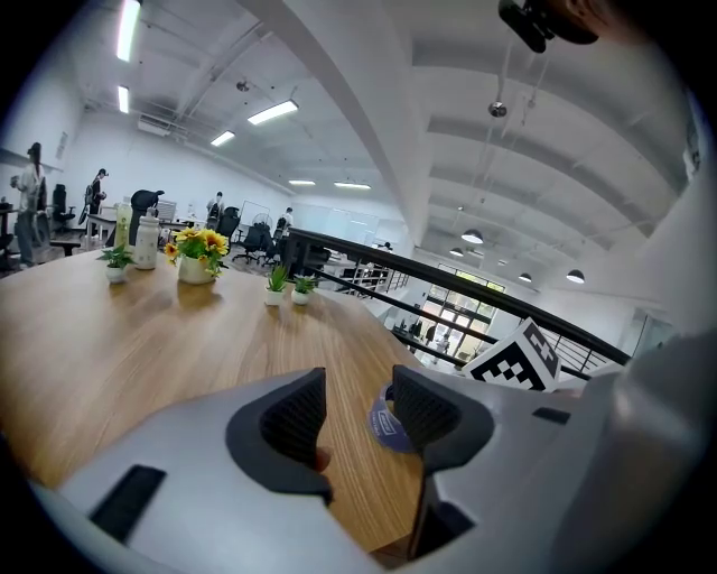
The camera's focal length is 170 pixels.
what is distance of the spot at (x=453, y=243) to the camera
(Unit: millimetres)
The depth is 5299 millimeters.
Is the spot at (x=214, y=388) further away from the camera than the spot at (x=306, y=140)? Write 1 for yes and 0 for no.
0
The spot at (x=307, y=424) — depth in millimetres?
The depth is 71 millimeters.
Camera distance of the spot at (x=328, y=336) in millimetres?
Depth: 407 millimeters.
